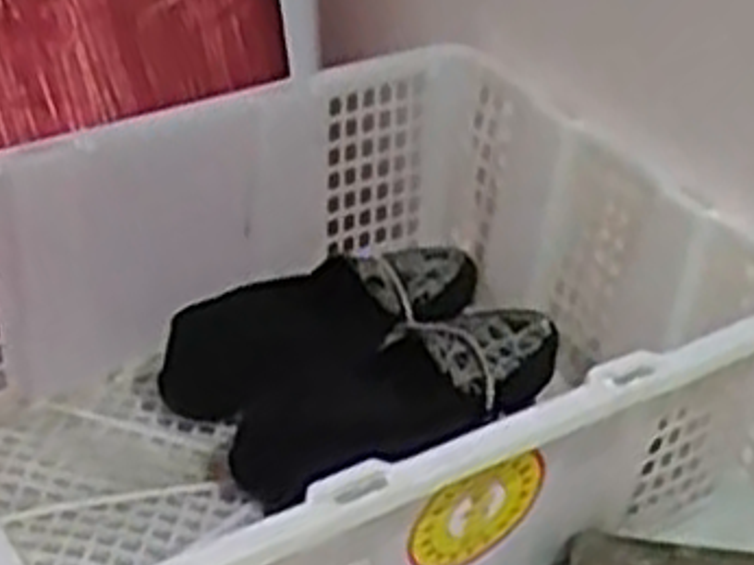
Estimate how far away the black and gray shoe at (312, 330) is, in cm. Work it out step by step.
Edge pixels: (158, 394), (463, 251)
Actual size across the view ≈ 21.7 cm
Size in pixels = √((463 − 158)² + (394 − 251)²) = 337 px
Focal length ≈ 1490 px
Distance from the camera = focal length × actual size / size in pixels = 1490 × 21.7 / 337 = 95.9 cm
